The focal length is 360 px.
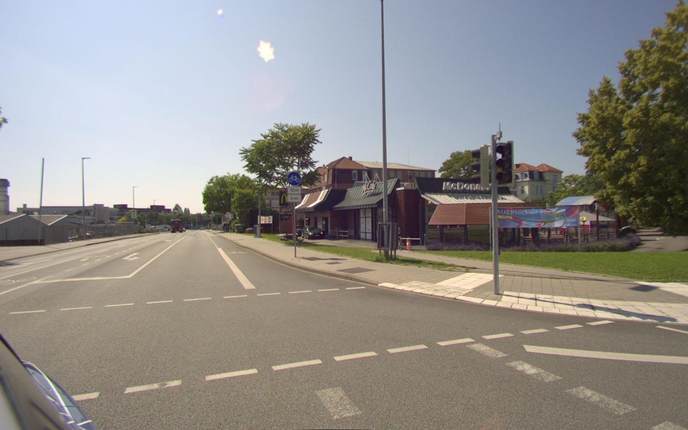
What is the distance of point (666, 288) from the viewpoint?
7329mm

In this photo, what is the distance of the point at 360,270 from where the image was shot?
409 inches

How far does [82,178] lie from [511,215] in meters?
44.1

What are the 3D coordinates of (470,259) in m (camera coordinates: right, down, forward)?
(4.92, 1.65, 13.32)

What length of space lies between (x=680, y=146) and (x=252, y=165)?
23.8 meters

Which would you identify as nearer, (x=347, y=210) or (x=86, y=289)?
(x=86, y=289)

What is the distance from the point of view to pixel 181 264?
1318 cm

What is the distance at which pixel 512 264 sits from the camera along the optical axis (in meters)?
11.4

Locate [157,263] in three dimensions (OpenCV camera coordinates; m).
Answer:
(-6.99, 1.85, 13.77)

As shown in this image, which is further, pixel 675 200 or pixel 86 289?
pixel 675 200

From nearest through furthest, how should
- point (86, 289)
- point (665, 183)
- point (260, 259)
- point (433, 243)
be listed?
point (86, 289)
point (260, 259)
point (665, 183)
point (433, 243)

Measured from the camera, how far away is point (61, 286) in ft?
27.6

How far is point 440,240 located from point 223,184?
169ft

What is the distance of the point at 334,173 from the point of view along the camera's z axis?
247ft

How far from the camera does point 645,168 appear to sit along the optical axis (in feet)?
55.5

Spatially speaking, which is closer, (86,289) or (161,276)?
(86,289)

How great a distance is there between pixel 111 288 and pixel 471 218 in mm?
21549

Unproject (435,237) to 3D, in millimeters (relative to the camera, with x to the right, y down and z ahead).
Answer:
(7964, 1874, 29379)

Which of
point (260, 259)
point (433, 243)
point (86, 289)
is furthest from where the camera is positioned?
point (433, 243)

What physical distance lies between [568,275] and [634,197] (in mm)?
15874

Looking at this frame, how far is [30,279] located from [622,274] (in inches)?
611

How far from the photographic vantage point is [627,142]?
17699mm

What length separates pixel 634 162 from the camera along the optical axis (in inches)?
690
